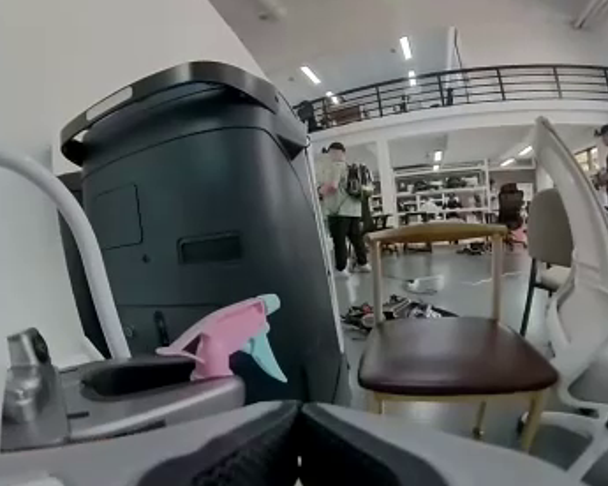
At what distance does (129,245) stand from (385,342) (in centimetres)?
62.1

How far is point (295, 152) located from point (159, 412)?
1.723 ft

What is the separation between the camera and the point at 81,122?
1.389ft

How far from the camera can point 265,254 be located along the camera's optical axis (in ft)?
1.535

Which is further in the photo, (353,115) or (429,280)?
(353,115)

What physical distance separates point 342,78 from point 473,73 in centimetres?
263.6

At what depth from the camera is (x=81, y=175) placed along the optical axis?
54.1 cm

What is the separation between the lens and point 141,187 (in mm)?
472

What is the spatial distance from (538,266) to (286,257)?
3.860ft

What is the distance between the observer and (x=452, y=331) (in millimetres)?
615

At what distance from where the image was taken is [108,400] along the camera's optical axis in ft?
0.315

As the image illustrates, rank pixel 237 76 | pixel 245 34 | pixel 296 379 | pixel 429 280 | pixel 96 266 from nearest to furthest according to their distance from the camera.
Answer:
pixel 96 266 → pixel 237 76 → pixel 296 379 → pixel 429 280 → pixel 245 34

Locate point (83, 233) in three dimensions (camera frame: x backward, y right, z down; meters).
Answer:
(-0.166, -0.166, -0.011)

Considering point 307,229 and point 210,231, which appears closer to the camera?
point 210,231

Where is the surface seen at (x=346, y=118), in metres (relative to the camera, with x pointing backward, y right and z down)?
(-5.595, 0.921, -2.718)

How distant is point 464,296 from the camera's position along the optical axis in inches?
82.59

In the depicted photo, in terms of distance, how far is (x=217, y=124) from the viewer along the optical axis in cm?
45.0

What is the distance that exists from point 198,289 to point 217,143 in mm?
268

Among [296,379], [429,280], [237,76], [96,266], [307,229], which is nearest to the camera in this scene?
[96,266]

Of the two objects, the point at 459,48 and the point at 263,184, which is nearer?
the point at 263,184

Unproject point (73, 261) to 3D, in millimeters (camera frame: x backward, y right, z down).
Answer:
(-519, -558, 31)

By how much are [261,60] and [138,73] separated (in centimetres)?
462.7

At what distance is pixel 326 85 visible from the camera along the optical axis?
18.257 feet
